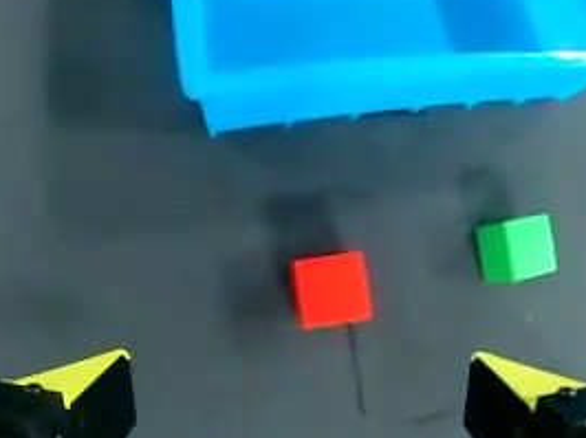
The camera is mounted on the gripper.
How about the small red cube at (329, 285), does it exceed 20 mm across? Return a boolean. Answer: True
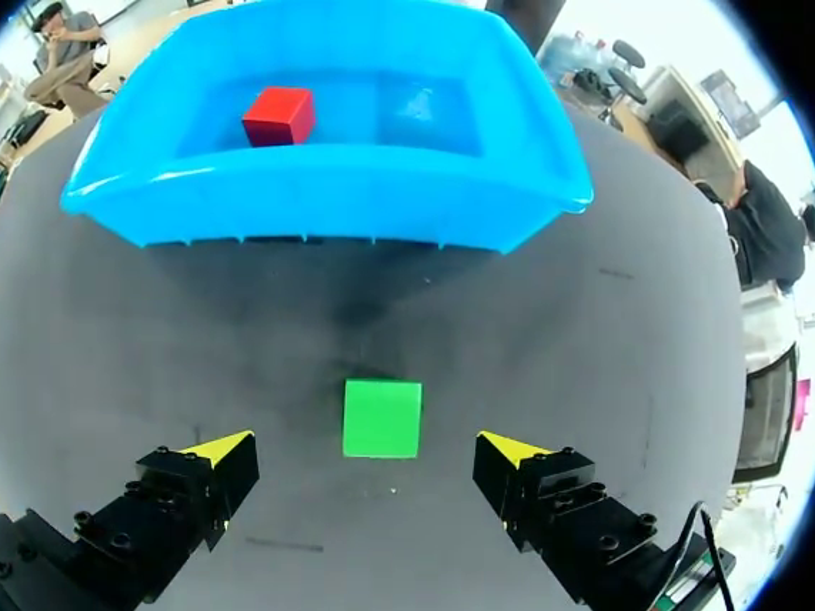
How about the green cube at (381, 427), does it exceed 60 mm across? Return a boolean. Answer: False
